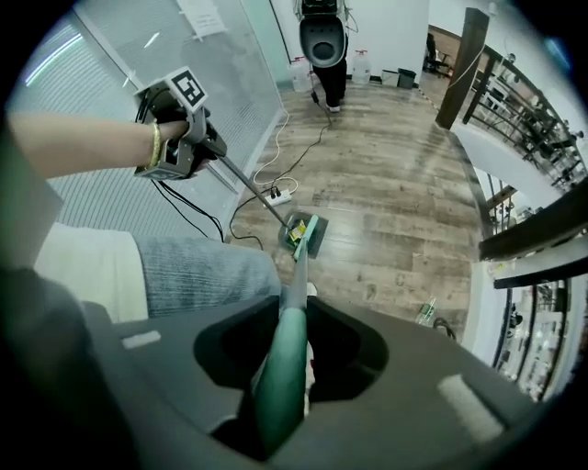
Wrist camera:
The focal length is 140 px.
Which of the dustpan @ x=318, y=241 and the point at x=362, y=291 is at the greater distance from the camera?
dustpan @ x=318, y=241
Check whether the distance from the camera to the point at x=294, y=165 is below 50 cm.
no
Roughly how much farther back than the point at x=414, y=270 is the point at x=391, y=124, in centimeters?
37.7
